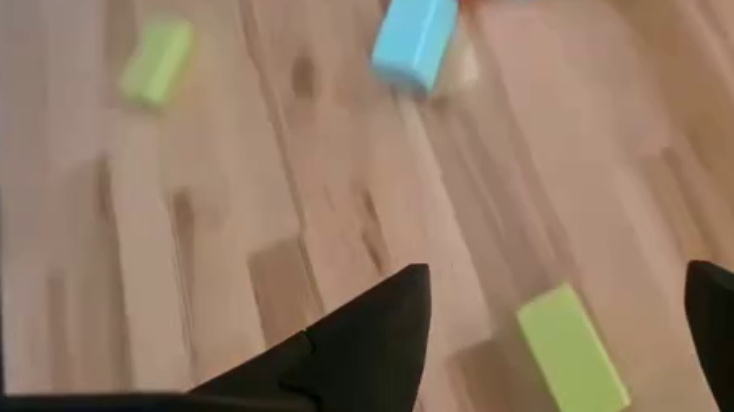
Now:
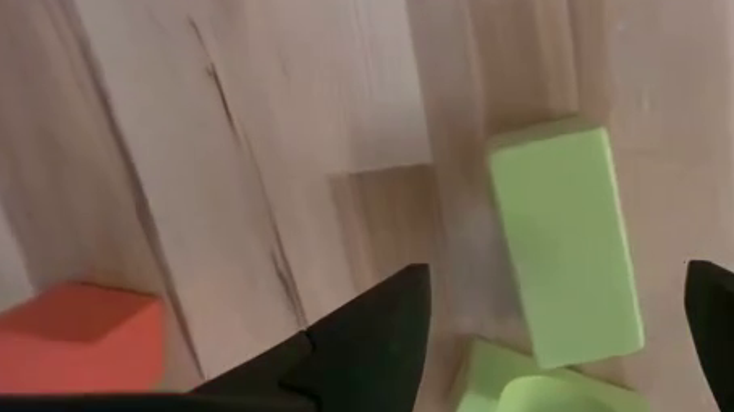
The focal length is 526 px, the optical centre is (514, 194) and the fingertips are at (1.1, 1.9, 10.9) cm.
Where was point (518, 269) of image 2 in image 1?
[546, 375]
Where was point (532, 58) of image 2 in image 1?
[534, 261]
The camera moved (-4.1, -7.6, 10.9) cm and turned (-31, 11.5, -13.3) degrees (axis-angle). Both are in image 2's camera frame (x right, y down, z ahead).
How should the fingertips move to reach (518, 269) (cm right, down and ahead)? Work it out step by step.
Same point in image 1: (546, 375)
Lens distortion: small
With the camera's turn undone = (546, 375) rotated by (31, -11.5, 13.3) degrees = (430, 74)
Parallax in y = 74 - 269 = -195 px
Pixels from centre = 74 - 194 = -120 px
Depth = (focal length * move down - pixels from centre * move ahead) / parallax = (526 * (-7.6) - (-120) * 10.9) / (-195) = (-3997.6 - (-1308)) / (-195) = -2689.6 / (-195) = 13.8 cm
Right of the camera = (x - centre x) * depth / focal length = (518 - 514) * 13.8 / 526 = 0.1 cm
Down from the camera = (y - centre y) * depth / focal length = (269 - 194) * 13.8 / 526 = 2.0 cm
From the fingertips = (right, down, depth) - fingertips = (0.1, 2.0, 13.8) - (1.1, 1.9, 10.9) = (-1.0, 0.1, 2.9) cm
Is that point where the fingertips would close? no
